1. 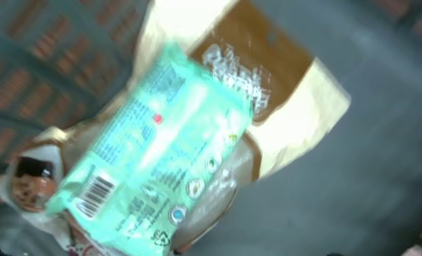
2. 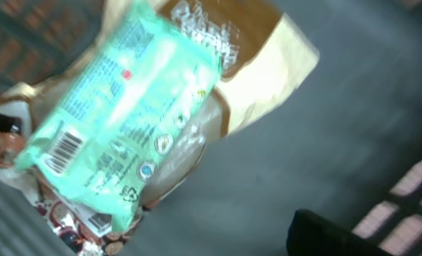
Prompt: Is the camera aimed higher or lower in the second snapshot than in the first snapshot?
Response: lower

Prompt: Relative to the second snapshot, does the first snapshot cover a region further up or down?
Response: up

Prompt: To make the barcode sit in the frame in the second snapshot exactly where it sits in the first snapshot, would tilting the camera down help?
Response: no

